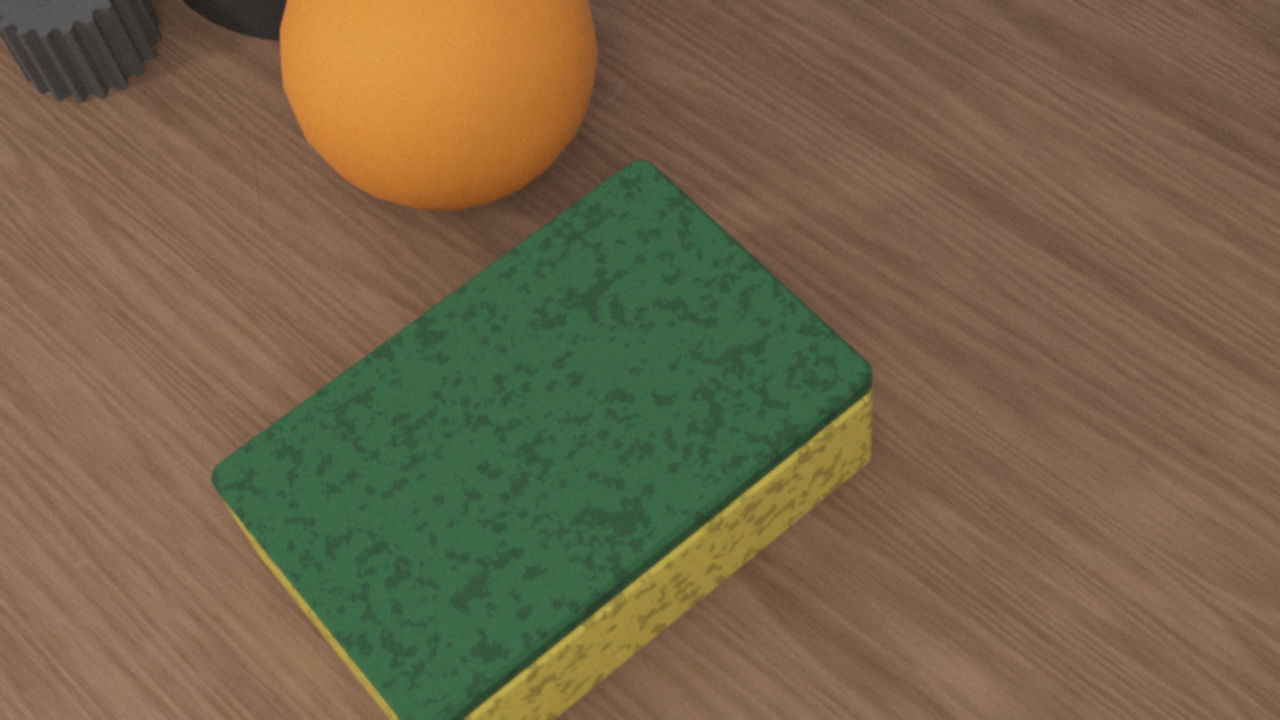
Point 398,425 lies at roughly 34.7 cm from the camera.
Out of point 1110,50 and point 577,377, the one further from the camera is point 1110,50.
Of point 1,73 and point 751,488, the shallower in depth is point 751,488.
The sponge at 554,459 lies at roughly 34.0 cm from the camera.
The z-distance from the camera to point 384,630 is 32.7 cm.
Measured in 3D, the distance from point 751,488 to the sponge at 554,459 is 3.6 cm.
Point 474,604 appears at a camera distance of 32.7 cm.
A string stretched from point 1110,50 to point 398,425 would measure 18.5 cm.
